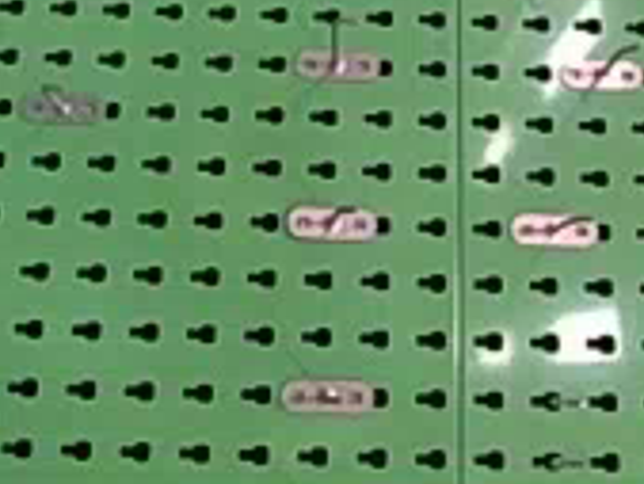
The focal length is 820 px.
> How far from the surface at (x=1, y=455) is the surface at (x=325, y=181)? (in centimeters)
36.0 cm
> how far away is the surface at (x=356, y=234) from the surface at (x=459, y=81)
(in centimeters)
17.4 cm
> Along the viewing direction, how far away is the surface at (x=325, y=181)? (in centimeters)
74.3 cm
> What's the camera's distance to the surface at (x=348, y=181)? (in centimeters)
74.2 cm
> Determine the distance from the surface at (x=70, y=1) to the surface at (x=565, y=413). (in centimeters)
59.1 cm
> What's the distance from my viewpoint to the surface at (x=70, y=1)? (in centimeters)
78.0 cm
